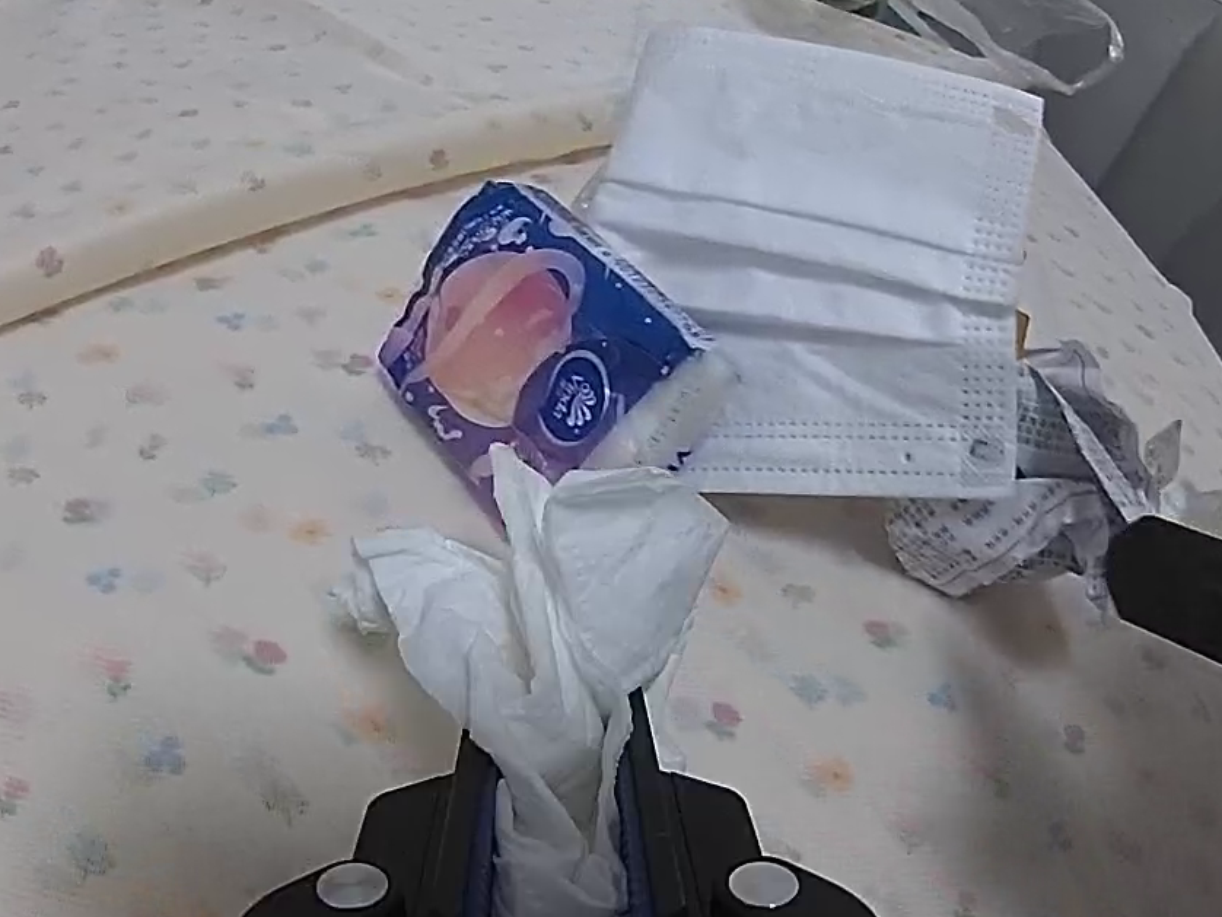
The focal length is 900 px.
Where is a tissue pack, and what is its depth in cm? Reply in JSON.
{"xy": [528, 343], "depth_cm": 18.6}
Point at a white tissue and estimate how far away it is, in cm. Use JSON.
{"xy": [535, 646], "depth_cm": 10.9}
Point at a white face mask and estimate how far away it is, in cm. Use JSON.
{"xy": [827, 204], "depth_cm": 17.7}
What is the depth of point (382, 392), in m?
0.22
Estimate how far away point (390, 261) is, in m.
0.25
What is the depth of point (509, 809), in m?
0.10
